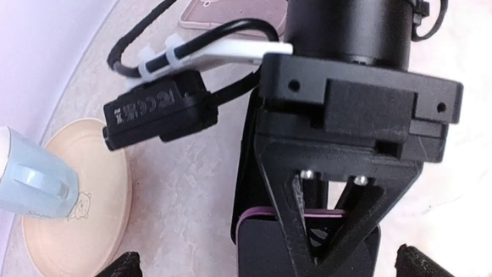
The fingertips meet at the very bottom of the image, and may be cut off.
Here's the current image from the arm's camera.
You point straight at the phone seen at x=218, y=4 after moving 6 centimeters to the left and 6 centimeters up.
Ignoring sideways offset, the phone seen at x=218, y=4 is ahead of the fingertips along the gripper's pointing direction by 34 centimeters.
